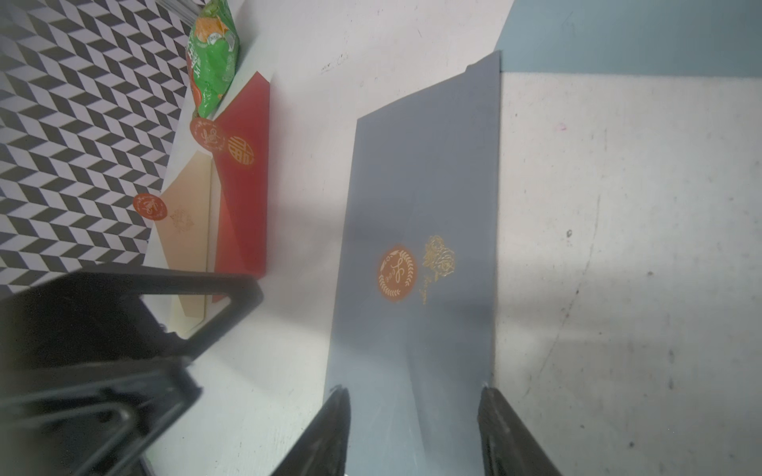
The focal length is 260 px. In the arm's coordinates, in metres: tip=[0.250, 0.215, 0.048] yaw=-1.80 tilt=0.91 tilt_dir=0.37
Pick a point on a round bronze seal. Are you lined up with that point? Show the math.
Round bronze seal: pixel (398, 270)
Spot straight below the gripper: (448, 382)
Gap right in the picture ~ -0.029 m
Gap up in the picture ~ 0.052 m
Picture right, in the arm's axes = (cos(yaw), sin(yaw)) = (cos(-1.80), sin(-1.80)) = (-0.227, -0.974)
Picture up, in the arm's axes = (-sin(yaw), cos(yaw)) = (0.974, -0.227)
Move = gap right * picture right + gap up * picture up = -0.029 * (-0.227, -0.974) + 0.052 * (0.974, -0.227) = (0.057, 0.016) m
New position = tip + move = (0.250, 0.215) + (0.057, 0.016) = (0.307, 0.231) m
Length of the move = sqrt(0.057**2 + 0.016**2) = 0.059 m
Lined up (within 0.02 m)? 0.059 >= 0.02, so no
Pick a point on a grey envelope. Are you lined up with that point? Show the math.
Grey envelope: pixel (411, 351)
Spot straight below the gripper: (448, 382)
Gap right in the picture ~ -0.020 m
Gap up in the picture ~ 0.012 m
Picture right, in the arm's axes = (cos(yaw), sin(yaw)) = (cos(-1.80), sin(-1.80)) = (-0.227, -0.974)
Picture up, in the arm's axes = (-sin(yaw), cos(yaw)) = (0.974, -0.227)
Move = gap right * picture right + gap up * picture up = -0.020 * (-0.227, -0.974) + 0.012 * (0.974, -0.227) = (0.016, 0.017) m
New position = tip + move = (0.250, 0.215) + (0.016, 0.017) = (0.266, 0.232) m
Length of the move = sqrt(0.016**2 + 0.017**2) = 0.023 m
Lined up (within 0.02 m)? 0.023 >= 0.02, so no
